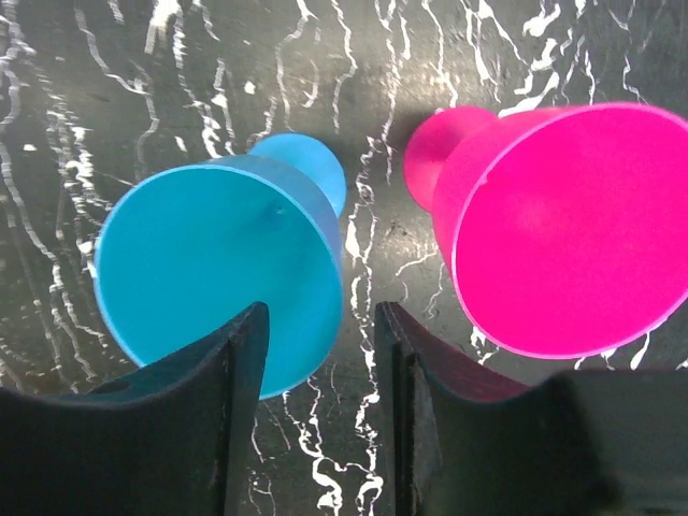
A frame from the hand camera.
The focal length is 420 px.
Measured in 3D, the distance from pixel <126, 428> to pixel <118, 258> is 10.7 centimeters.
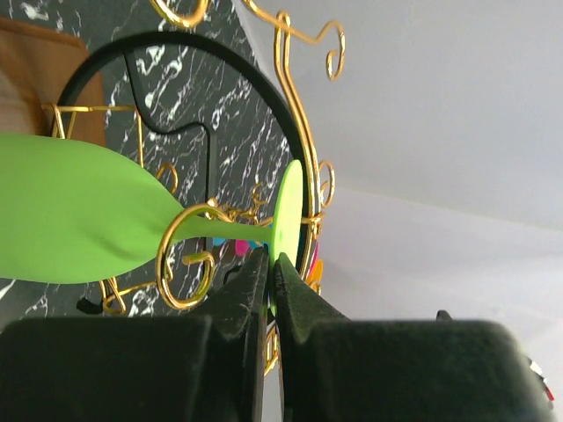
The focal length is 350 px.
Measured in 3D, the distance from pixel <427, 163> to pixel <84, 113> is 78.6 centimeters.
